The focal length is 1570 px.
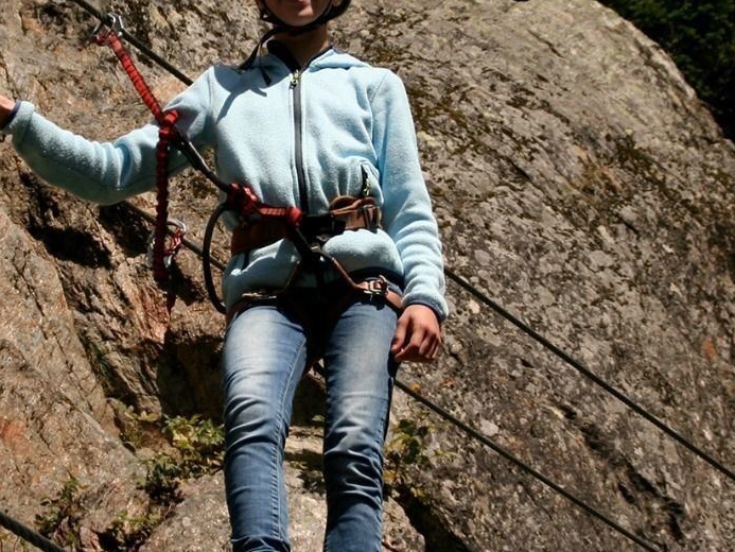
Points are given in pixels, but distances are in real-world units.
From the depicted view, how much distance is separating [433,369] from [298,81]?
12.2ft

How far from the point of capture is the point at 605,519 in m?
6.17

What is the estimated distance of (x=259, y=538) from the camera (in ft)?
12.7

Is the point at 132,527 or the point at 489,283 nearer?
the point at 132,527

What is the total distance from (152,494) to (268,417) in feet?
10.1

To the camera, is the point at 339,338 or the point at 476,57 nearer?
the point at 339,338

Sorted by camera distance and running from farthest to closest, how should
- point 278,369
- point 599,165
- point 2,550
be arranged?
point 599,165 → point 2,550 → point 278,369

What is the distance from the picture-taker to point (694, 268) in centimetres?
983

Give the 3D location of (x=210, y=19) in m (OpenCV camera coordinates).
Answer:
(-0.98, -1.60, 9.72)

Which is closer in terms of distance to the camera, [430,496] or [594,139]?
[430,496]

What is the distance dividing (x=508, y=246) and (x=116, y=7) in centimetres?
269

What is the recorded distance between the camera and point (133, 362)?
7721 mm

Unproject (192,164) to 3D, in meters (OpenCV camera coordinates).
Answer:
(-0.51, -0.32, 4.51)

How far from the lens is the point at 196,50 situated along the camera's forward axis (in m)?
9.44

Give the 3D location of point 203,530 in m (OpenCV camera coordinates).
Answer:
(-0.68, 1.05, 6.53)

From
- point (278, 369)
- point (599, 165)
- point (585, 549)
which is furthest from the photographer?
point (599, 165)

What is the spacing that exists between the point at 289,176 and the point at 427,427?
3487 millimetres

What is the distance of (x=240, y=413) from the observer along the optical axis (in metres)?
3.99

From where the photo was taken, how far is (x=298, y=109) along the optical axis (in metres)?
4.44

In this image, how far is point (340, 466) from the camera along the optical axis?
4.02m

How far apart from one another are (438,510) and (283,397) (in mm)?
3402

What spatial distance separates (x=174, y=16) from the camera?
952cm

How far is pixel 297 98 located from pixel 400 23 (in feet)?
20.4
